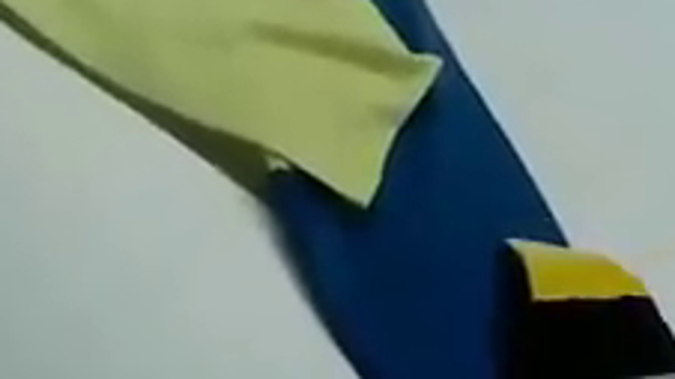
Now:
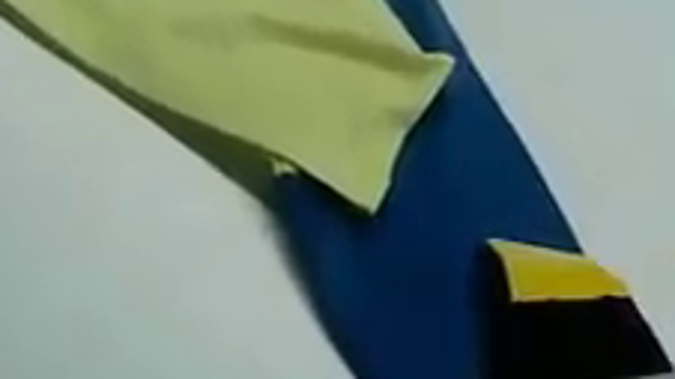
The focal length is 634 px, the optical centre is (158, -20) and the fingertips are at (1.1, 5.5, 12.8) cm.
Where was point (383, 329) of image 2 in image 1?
[380, 322]
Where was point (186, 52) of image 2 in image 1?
[183, 54]
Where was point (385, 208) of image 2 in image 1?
[377, 202]
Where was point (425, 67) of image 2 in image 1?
[413, 67]
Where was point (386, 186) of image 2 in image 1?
[378, 181]
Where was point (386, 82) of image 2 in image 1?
[375, 82]
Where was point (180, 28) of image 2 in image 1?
[177, 31]
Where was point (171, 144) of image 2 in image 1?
[169, 143]
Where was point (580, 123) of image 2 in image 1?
[565, 121]
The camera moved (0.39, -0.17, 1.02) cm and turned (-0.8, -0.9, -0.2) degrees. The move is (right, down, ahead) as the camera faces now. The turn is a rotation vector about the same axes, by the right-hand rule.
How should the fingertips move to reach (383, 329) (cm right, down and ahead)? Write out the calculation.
Match in image 1: (380, 322)
Lens distortion: too large to triangulate
Depth by eye ≈ 21.0 cm
Right of the camera ≈ 8.9 cm
Down from the camera ≈ 13.8 cm
Offset = (right, down, depth) − fingertips = (8.9, 13.8, 21.0) − (1.1, 5.5, 12.8) = (7.8, 8.3, 8.2) cm
Between the fingers? no
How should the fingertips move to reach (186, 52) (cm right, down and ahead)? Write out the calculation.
Match in image 1: (183, 54)
Lens distortion: small
Corrected for the turn = (183, 54) rotated by (0.8, 0.9, 0.2) degrees = (193, 45)
Disparity in x = 193 − 186 = 7 px, too small to triangulate
Depth by eye ≈ 30.9 cm
Right of the camera = (x − centre x) × depth ÷ focal length = (186 − 158) × 30.9 ÷ 634 = 1.4 cm
Down from the camera = (y − centre y) × depth ÷ focal length = (52 − (-20)) × 30.9 ÷ 634 = 3.5 cm
Offset = (right, down, depth) − fingertips = (1.4, 3.5, 30.9) − (1.1, 5.5, 12.8) = (0.3, -2.0, 18.1) cm
Between the fingers? no
